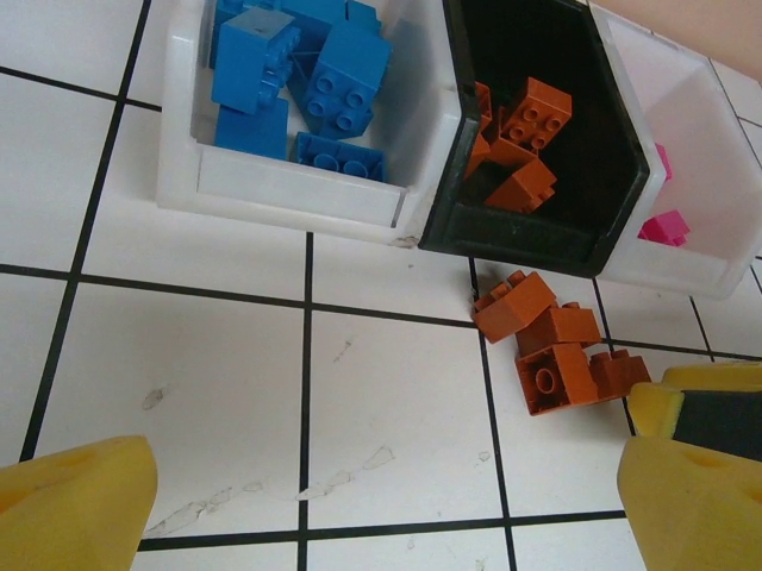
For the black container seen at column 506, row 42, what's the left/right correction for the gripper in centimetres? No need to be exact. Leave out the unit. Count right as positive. 8
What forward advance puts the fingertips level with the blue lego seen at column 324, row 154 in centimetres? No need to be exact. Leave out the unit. 18
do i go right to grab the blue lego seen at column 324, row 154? no
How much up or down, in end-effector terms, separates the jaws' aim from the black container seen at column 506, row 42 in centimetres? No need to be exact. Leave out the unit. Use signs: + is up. 8
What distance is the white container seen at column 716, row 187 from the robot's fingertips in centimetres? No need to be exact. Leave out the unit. 35
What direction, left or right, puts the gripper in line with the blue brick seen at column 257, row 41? left
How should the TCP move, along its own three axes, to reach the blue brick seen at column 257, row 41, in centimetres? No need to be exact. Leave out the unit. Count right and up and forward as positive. (-5, 8, 14)
